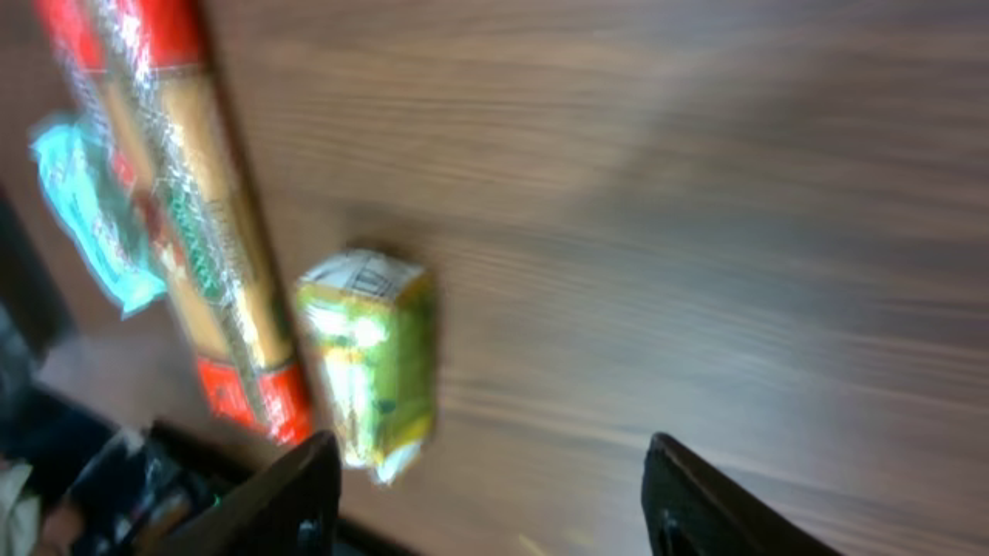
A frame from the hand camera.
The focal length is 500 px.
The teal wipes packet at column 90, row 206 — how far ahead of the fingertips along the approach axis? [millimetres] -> roughly 229 millimetres
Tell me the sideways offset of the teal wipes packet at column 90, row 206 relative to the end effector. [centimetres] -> left 25.3 centimetres
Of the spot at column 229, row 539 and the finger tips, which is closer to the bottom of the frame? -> the spot at column 229, row 539
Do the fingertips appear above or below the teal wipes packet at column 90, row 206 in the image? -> below
